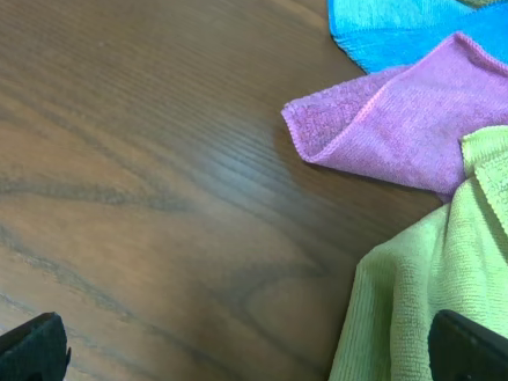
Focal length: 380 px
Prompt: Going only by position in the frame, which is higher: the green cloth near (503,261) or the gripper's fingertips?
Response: The green cloth near (503,261).

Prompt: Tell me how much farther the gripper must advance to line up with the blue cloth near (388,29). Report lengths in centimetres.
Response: ~25.5 centimetres.

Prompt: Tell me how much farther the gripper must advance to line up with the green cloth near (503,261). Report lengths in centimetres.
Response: ~9.2 centimetres.

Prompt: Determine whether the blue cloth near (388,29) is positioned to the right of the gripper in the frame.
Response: Yes.

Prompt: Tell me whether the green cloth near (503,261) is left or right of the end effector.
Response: Right.

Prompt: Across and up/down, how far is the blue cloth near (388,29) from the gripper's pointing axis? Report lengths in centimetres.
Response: Right: 11.4 centimetres, up: 7.4 centimetres.

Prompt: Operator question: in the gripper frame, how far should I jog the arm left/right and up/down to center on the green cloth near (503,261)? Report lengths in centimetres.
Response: Right: 13.5 centimetres, down: 3.6 centimetres.

